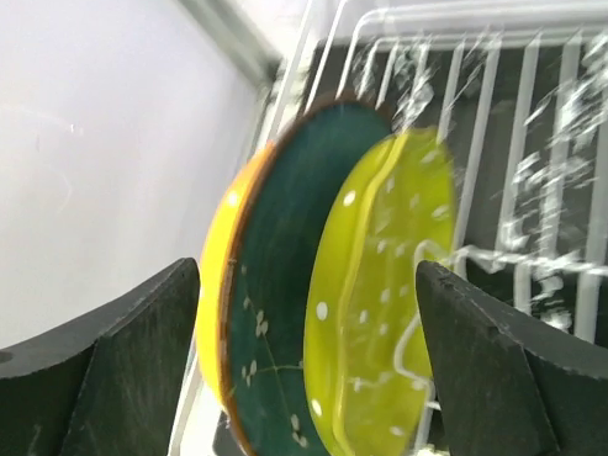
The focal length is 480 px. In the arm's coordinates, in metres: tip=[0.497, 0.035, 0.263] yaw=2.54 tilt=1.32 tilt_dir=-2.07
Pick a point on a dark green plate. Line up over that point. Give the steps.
Dark green plate: pixel (297, 184)
Spot straight below the gripper: (416, 356)
Gap right in the image ≈ -0.030 m
Gap up in the image ≈ 0.065 m
Image right, in the arm's axes = (cos(yaw), sin(yaw)) = (cos(2.54), sin(2.54)) = (-0.824, 0.566)
Image up, in the arm's axes = (-sin(yaw), cos(yaw)) = (-0.566, -0.824)
Move = gap right × image right + gap up × image up = -0.030 × (-0.824, 0.566) + 0.065 × (-0.566, -0.824) = (-0.012, -0.071) m
Goal = tip + move = (0.497, 0.035) + (-0.012, -0.071) = (0.485, -0.036) m
Length of the move = √((-0.012)² + (-0.071)²) = 0.072 m
Lined up before the move (within 0.02 m)? 0.072 ≥ 0.02, so no
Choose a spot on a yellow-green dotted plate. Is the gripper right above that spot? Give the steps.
Yellow-green dotted plate: pixel (394, 205)
Spot straight below the gripper: (416, 356)
Gap right in the image ≈ 0.005 m, ignoring height (the point only appears left of the landing spot because of the viewpoint)
Gap up in the image ≈ 0.072 m
Image right, in the arm's axes = (cos(yaw), sin(yaw)) = (cos(2.54), sin(2.54)) = (-0.824, 0.566)
Image up, in the arm's axes = (-sin(yaw), cos(yaw)) = (-0.566, -0.824)
Move = gap right × image right + gap up × image up = 0.005 × (-0.824, 0.566) + 0.072 × (-0.566, -0.824) = (-0.045, -0.056) m
Goal = tip + move = (0.497, 0.035) + (-0.045, -0.056) = (0.452, -0.021) m
Length of the move = √((-0.045)² + (-0.056)²) = 0.072 m
Lined up (within 0.02 m)? 0.072 ≥ 0.02, so no
